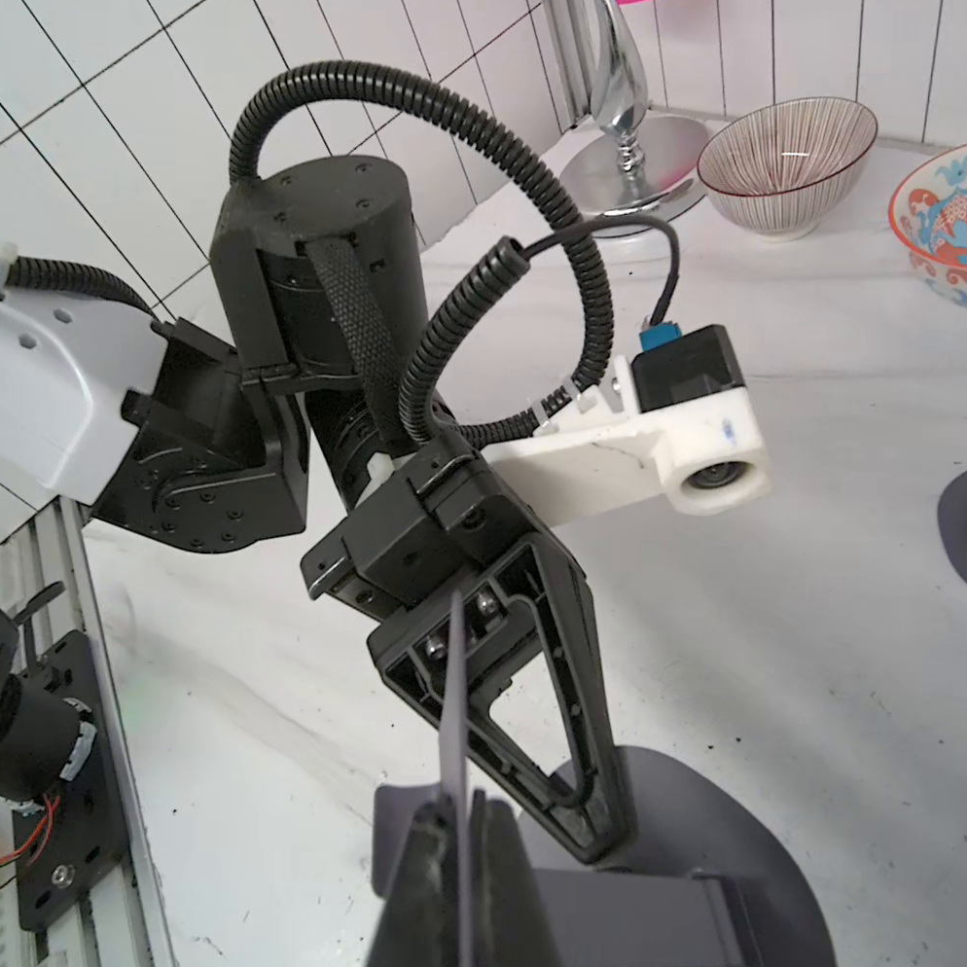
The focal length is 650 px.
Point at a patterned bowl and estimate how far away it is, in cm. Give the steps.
Location: (781, 163)
Edges: (730, 220), (839, 98)
Size in the image = √((839 − 730)² + (220 − 98)²) = 164 px
Actual size ≈ 12.7 cm
Depth = focal length × actual size / size in the image = 650 × 12.7 / 164 = 50.3 cm
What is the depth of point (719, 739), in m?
0.310
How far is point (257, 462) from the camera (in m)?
0.255
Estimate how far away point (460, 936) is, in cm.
7.0
